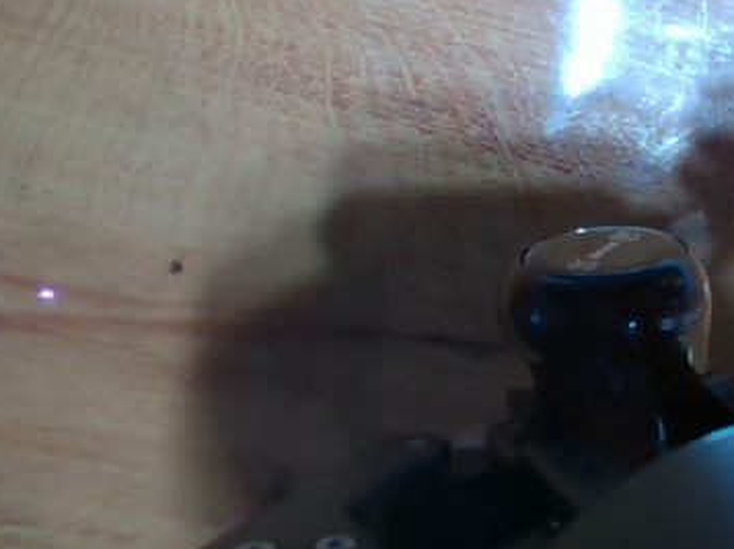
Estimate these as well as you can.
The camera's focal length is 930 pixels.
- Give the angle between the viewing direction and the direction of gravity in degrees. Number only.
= 13
